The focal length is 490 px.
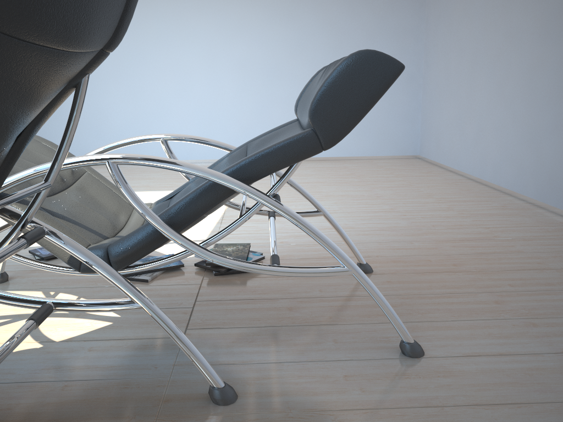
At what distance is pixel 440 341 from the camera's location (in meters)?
1.66

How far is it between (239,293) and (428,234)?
1364 mm

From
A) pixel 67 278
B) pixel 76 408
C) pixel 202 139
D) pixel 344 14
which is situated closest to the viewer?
pixel 76 408

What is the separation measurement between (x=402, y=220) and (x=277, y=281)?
134cm

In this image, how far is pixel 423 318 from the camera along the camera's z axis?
1.83 metres

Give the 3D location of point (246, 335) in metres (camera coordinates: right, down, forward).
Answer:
(-0.13, 0.44, 1.73)

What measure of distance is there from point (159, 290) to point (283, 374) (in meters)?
0.86

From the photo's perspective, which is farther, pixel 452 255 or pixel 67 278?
pixel 452 255

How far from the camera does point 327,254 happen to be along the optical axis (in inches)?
102

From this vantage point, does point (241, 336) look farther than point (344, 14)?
No

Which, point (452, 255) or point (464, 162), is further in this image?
point (464, 162)

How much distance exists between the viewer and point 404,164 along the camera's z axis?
5.87 meters

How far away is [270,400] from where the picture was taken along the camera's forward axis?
1355 mm

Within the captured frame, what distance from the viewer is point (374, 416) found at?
1.28 meters

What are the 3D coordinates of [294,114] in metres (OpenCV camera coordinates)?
(0.16, -1.22, 6.17)

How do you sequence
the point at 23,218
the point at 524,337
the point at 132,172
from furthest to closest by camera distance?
the point at 132,172, the point at 524,337, the point at 23,218

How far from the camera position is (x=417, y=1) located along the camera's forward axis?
233 inches

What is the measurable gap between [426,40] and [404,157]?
4.74 feet

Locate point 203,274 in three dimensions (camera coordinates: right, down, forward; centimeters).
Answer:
(-37, 30, 233)

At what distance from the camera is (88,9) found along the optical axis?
84 cm

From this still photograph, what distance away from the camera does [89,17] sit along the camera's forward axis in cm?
86

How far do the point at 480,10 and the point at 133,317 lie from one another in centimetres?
418

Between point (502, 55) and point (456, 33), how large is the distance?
1.10 meters
